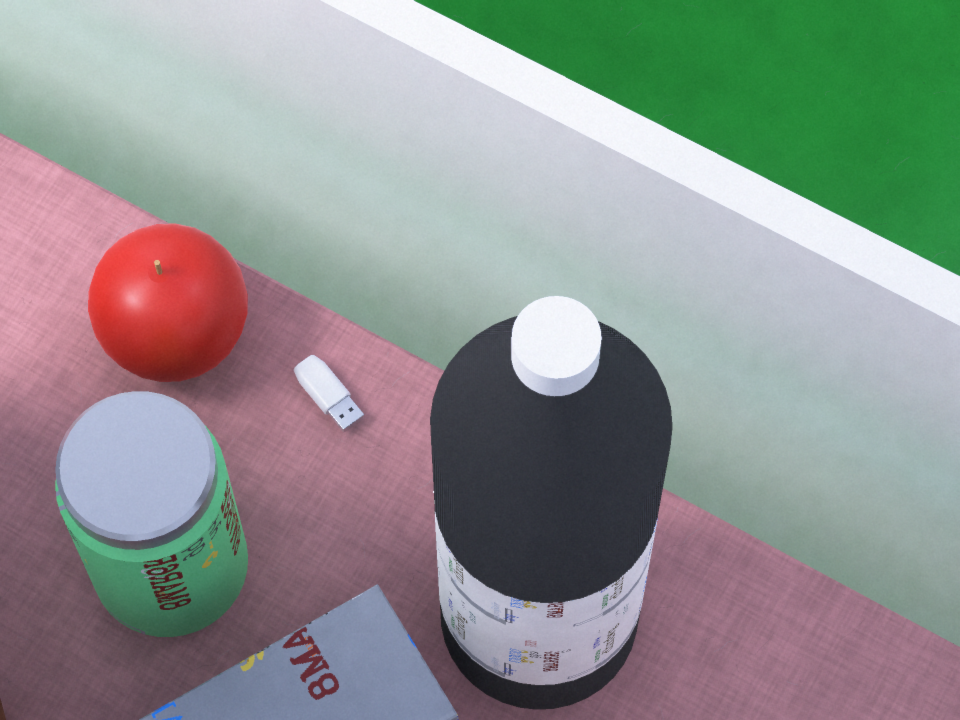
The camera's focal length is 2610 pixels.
1. I want to know how far the plug located at (x=328, y=392) is from the camera. Roughly is fine.
roughly 1191 millimeters
2. please estimate depth for the jar located at (x=152, y=513)
Roughly is fine.
roughly 1039 millimeters
3. depth of the surface at (x=193, y=221)
Roughly is fine.
roughly 1452 millimeters
4. Between the surface at (x=351, y=178) and the bottle located at (x=546, y=501), what's closest to the camera?
the bottle located at (x=546, y=501)
5. what depth is the surface at (x=638, y=350) at
Roughly is fine.
roughly 950 millimeters
6. closer to camera: the surface at (x=430, y=555) or the surface at (x=921, y=94)?
the surface at (x=430, y=555)
7. Report the depth value at the surface at (x=485, y=659). Roughly is fine.
roughly 1094 millimeters
8. Find the depth of the surface at (x=487, y=645). Roughly is fine.
roughly 1074 millimeters
